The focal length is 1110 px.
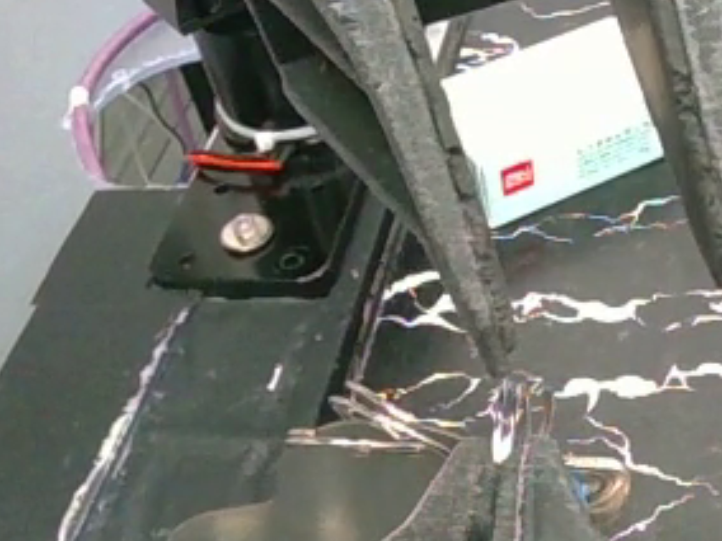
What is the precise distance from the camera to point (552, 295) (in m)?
0.38

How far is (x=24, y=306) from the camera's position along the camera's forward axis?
0.43 metres

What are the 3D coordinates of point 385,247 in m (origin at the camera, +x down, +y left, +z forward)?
(-0.008, -0.010, 0.412)

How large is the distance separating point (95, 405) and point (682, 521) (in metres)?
0.20

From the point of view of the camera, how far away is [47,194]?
0.48 meters

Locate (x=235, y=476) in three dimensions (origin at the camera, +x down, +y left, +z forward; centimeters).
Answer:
(6.5, 3.8, 35.4)

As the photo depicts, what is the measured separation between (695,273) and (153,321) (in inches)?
7.56

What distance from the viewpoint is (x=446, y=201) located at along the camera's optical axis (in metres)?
0.13

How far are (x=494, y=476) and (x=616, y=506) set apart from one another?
20.1 centimetres

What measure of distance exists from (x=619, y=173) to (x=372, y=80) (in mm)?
292

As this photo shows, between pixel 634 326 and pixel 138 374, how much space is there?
0.553 feet

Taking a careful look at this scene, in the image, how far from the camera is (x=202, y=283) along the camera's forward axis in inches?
16.36

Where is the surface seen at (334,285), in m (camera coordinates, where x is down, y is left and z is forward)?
(0.006, 0.008, 0.404)

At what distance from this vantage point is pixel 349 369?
1.228 feet

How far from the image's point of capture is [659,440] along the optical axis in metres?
0.32

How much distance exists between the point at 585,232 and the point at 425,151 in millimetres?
270

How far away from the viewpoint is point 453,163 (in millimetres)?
136

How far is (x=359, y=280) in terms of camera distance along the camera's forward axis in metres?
0.40
